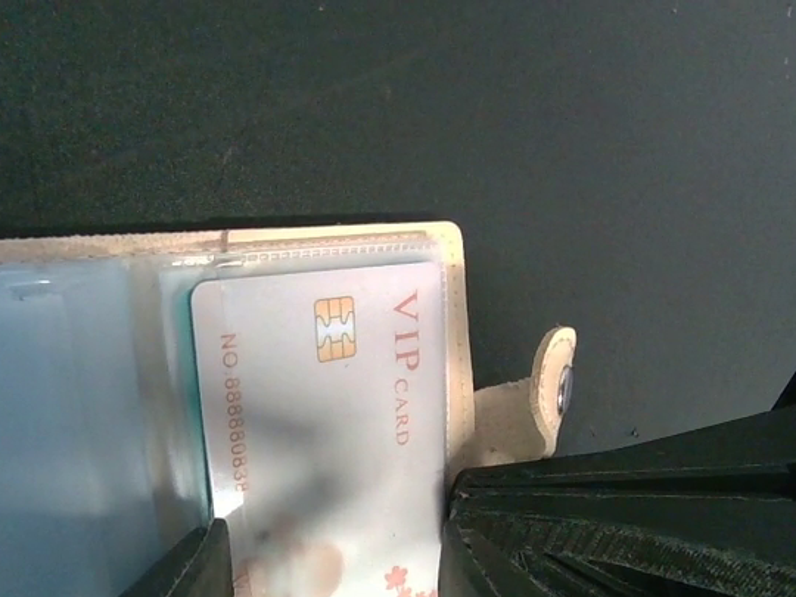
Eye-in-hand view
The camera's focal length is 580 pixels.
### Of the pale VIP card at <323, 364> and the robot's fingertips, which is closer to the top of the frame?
The pale VIP card at <323, 364>

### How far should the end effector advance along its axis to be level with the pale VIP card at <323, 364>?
22 mm

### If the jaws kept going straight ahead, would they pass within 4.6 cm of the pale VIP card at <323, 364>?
Yes

